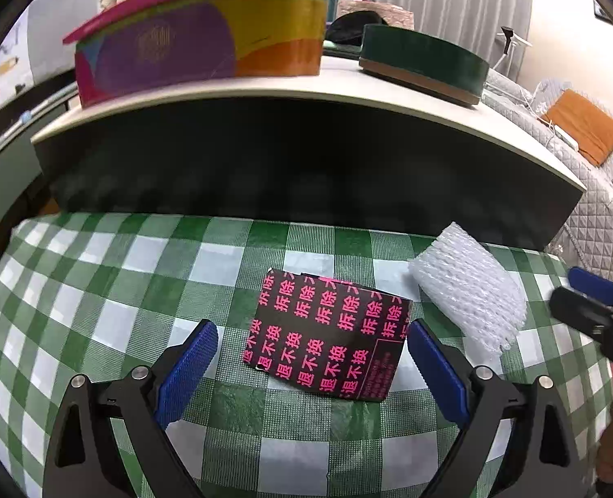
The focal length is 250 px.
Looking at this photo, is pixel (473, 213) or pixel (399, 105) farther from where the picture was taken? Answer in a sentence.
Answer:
It would be pixel (473, 213).
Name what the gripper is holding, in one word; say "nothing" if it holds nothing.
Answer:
Nothing
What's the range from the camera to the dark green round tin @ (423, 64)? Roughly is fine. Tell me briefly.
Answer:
Somewhere near 16cm.
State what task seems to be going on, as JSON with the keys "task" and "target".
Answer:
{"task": "reaching to pick up an object", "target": "dark box with pink characters"}
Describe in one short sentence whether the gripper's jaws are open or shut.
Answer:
The gripper's jaws are open.
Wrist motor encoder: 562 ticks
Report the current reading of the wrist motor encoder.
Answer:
562 ticks
